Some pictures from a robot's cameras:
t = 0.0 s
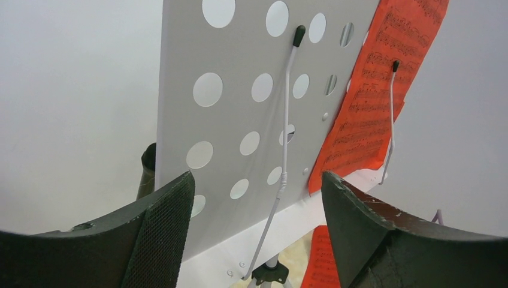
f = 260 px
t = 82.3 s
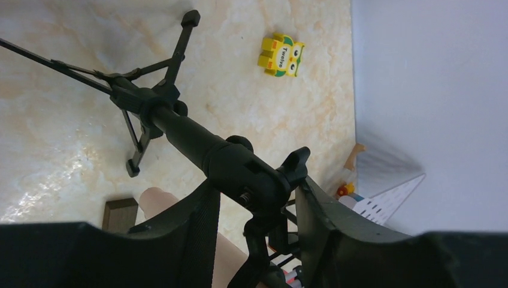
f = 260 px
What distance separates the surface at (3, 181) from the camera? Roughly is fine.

203 mm

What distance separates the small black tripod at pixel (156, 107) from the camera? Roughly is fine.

173 mm

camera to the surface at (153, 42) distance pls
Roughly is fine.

241 mm

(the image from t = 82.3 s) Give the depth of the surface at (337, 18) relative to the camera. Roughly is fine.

426 mm

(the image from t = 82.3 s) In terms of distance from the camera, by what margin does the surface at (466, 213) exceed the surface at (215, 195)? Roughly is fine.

524 mm

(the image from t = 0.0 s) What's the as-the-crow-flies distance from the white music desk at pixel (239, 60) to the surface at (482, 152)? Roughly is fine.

745 mm

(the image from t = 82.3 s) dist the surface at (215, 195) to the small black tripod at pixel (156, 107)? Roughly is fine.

87 mm

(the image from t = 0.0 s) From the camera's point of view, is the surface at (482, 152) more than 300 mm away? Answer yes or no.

yes

